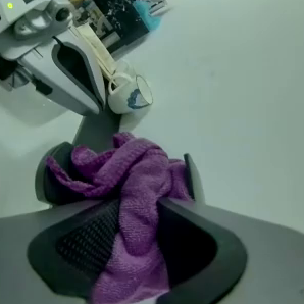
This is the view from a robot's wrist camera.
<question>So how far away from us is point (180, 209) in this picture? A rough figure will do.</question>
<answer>0.09 metres</answer>
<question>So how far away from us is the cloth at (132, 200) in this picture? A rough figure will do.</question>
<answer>0.10 metres</answer>
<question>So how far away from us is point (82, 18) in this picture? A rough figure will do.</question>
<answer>0.61 metres</answer>
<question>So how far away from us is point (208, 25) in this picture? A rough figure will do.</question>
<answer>0.43 metres</answer>
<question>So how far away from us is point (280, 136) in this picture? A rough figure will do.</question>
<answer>0.19 metres</answer>
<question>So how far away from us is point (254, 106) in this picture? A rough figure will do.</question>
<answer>0.23 metres</answer>
